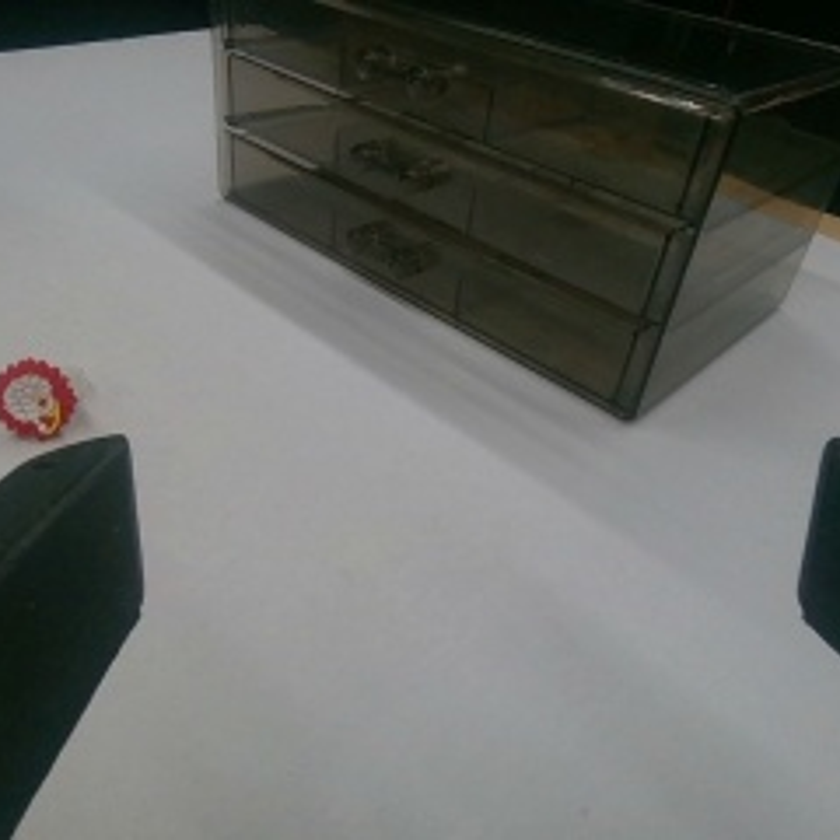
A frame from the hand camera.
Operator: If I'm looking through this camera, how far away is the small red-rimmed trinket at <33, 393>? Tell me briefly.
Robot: The range from the camera to the small red-rimmed trinket at <33, 393> is 8.7 inches.
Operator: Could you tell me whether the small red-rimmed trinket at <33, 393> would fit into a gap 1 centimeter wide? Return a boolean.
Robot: False
